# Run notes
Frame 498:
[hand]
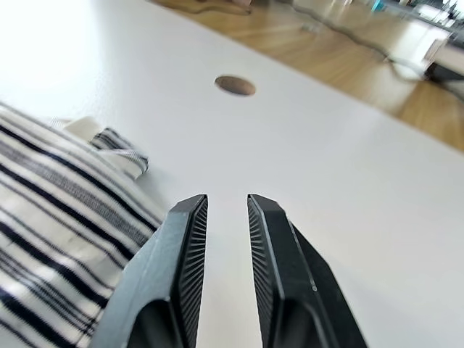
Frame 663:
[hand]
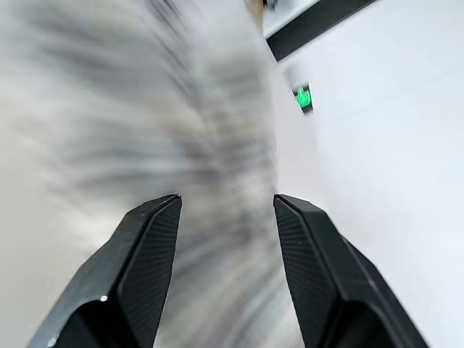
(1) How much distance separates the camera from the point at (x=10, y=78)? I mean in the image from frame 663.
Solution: The camera is 8.0 centimeters from the point at (x=10, y=78).
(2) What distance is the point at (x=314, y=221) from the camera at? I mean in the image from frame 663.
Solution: 6.7 centimeters from the camera.
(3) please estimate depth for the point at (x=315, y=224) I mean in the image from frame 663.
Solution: Around 6.6 centimeters.
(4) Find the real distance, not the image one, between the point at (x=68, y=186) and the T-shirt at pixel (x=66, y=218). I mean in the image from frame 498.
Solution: Best guess: 1.9 centimeters.
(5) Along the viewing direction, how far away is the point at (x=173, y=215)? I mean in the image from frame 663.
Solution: That's 8.8 centimeters.
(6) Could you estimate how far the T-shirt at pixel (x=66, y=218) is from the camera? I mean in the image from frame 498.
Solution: Close to 11.5 centimeters.
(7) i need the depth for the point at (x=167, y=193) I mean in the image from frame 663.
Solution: It's roughly 10.3 centimeters from the lens.
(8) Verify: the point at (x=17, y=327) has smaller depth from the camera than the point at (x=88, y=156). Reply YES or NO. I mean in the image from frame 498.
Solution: YES
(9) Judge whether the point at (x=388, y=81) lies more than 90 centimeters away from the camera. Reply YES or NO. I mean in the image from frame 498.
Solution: NO
